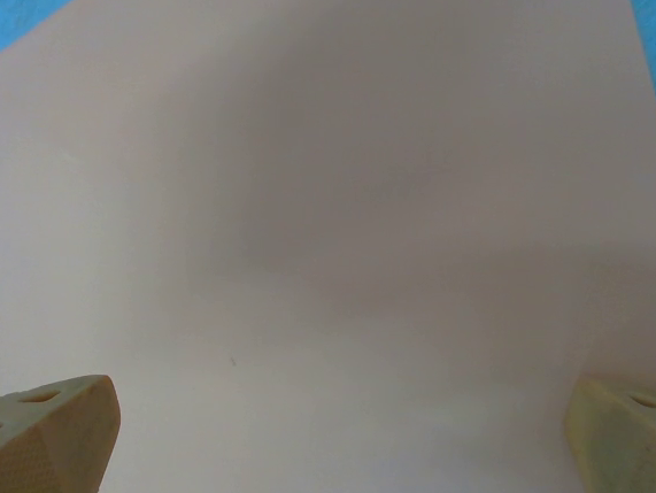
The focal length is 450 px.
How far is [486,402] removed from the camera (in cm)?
10.1

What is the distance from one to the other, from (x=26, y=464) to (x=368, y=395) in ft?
0.23

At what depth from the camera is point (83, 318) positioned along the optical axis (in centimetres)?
15.5

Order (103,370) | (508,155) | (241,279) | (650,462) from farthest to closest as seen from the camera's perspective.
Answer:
(103,370) > (241,279) > (508,155) > (650,462)

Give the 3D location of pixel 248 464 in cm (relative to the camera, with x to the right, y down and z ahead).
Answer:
(-2.2, 6.2, 13.0)

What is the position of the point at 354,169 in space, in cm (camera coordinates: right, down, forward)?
(0.7, -1.9, 11.0)

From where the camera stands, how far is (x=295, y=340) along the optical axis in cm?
12.1

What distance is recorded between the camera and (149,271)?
14.1cm

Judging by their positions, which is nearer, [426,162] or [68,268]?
[426,162]

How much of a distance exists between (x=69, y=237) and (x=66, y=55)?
0.06m

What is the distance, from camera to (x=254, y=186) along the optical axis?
123mm

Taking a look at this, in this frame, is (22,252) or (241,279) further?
(22,252)

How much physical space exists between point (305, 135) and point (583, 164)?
6.4 centimetres

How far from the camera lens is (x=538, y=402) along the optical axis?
0.10 meters

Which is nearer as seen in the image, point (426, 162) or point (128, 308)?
point (426, 162)

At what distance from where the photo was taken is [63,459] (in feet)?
0.27

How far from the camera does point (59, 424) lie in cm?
8.0

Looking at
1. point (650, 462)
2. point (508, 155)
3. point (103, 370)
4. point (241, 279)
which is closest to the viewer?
point (650, 462)

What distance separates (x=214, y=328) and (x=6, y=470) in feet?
0.22

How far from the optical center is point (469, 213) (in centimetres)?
10.0

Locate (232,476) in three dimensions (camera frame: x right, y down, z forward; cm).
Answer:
(-2.7, 6.6, 13.2)
